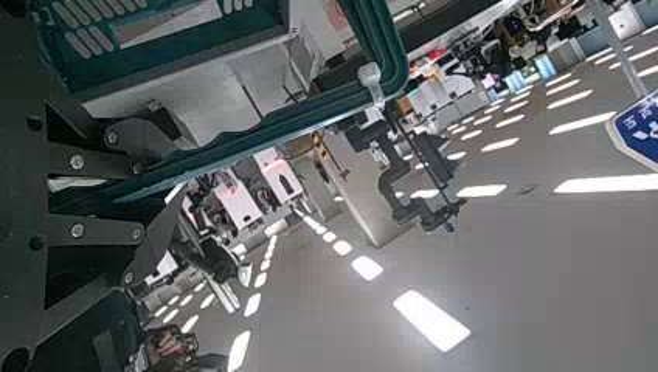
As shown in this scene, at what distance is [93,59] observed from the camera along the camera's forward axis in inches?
13.51

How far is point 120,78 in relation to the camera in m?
0.353

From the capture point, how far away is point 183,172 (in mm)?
156

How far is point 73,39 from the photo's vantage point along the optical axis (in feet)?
1.062

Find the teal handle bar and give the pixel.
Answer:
(295, 112)

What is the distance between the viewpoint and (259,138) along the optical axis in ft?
0.549
